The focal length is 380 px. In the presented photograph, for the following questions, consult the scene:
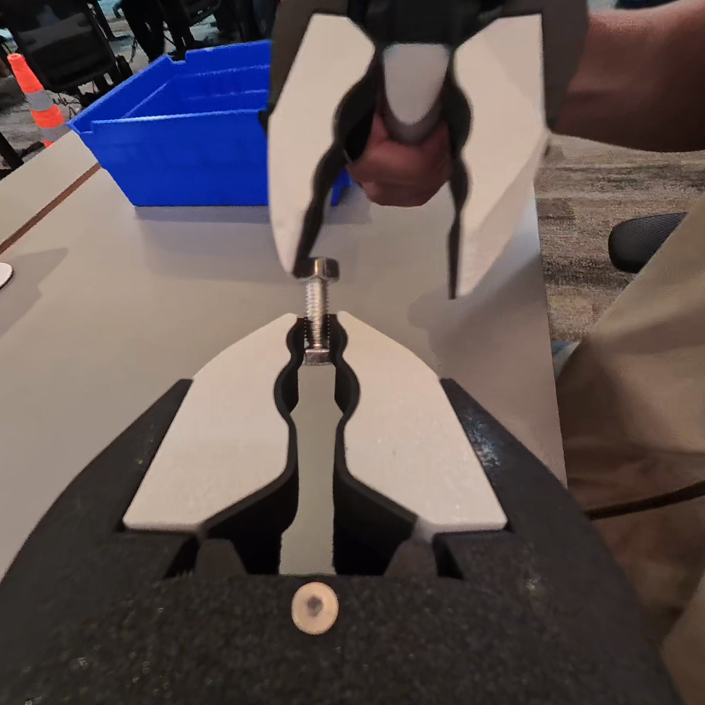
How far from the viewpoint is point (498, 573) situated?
0.195 ft

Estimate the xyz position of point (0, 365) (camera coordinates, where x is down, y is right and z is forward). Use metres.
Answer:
(0.011, -0.310, 0.304)

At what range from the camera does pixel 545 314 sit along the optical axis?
28.3 cm

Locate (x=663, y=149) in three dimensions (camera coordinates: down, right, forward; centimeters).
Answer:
(-15.1, 22.6, 29.9)

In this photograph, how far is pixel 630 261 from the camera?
0.38 m

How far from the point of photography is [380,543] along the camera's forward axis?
7.3 cm

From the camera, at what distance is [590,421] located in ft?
0.96

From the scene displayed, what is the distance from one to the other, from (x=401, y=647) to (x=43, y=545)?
2.18 inches

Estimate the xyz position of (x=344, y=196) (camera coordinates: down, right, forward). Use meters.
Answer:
(-0.170, -0.012, 0.407)

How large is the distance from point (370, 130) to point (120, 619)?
17.9cm

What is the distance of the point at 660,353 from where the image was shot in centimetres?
25.3

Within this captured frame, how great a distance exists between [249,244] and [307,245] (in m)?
0.28

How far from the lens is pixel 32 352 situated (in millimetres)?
310

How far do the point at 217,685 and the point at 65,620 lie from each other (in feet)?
0.08

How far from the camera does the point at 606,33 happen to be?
234mm

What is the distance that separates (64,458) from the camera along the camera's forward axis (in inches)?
9.65

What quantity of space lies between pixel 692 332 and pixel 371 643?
0.27 m

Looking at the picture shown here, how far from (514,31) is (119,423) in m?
0.30
